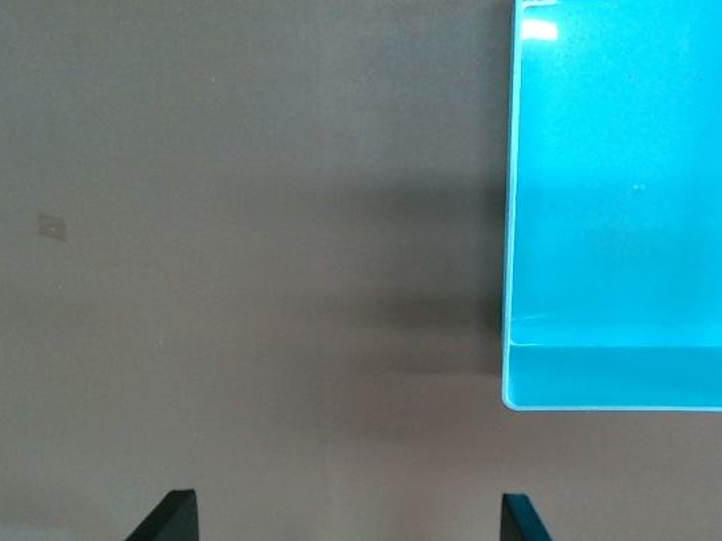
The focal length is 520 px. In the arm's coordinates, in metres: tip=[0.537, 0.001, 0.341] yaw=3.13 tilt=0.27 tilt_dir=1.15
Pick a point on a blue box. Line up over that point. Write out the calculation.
Blue box: at (658, 293)
Spot straight below the gripper: (412, 253)
Offset right in the picture: about 0.227 m
Offset up in the picture: about -0.034 m
Picture right, in the arm's axes = (cos(yaw), sin(yaw)) = (cos(3.13), sin(3.13)) = (-1.000, 0.012)
Picture up, in the arm's axes = (-sin(yaw), cos(yaw)) = (-0.012, -1.000)
Move = offset right * picture right + offset up * picture up = 0.227 * (-1.000, 0.012) + (-0.034) * (-0.012, -1.000) = (-0.227, 0.037) m
Target = tip + move = (0.537, 0.001) + (-0.227, 0.037) = (0.310, 0.038) m
Distance to move = sqrt((-0.227)^2 + 0.037^2) = 0.230 m
Already lined up (within 0.02 m)? 0.230 >= 0.02, so no
